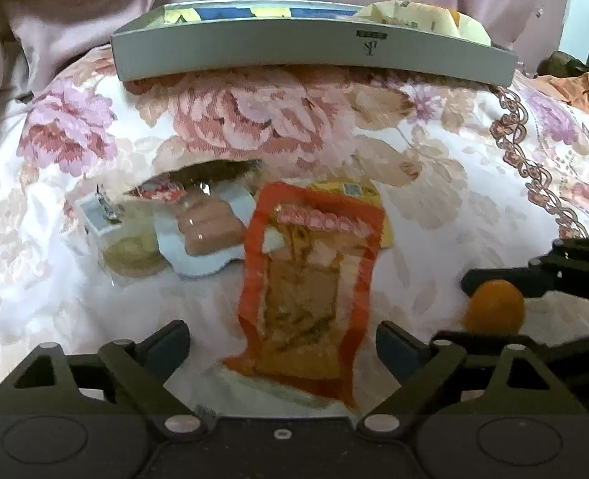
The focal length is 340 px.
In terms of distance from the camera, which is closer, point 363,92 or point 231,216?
point 231,216

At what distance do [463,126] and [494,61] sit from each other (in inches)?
2.87

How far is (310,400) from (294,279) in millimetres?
54

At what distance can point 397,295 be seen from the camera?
0.589 feet

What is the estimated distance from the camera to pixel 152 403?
0.212 feet

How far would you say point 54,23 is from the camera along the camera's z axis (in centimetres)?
24.9

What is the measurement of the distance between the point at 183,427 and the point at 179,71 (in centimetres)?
21.9

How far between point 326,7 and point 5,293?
0.48 meters

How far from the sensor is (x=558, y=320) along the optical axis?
16.9 cm

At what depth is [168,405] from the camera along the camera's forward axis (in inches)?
2.55

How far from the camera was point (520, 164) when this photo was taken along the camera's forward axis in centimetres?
27.3

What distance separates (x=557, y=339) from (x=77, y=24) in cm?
54.2

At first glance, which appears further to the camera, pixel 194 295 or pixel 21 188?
pixel 21 188

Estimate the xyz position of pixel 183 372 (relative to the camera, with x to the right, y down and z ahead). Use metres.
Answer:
(-0.049, 0.059, 0.136)

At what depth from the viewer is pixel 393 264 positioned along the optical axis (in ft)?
0.63

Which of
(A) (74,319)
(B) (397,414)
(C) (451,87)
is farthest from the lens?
(C) (451,87)

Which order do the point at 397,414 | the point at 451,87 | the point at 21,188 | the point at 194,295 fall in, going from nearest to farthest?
the point at 397,414, the point at 194,295, the point at 21,188, the point at 451,87

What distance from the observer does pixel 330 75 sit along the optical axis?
244 mm

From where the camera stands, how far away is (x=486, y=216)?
0.23m

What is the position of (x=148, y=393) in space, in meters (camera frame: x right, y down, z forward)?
(-0.034, 0.036, 0.068)

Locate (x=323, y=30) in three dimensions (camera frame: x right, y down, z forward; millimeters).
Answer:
(21, -141, 197)

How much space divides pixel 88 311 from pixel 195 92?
0.589 ft
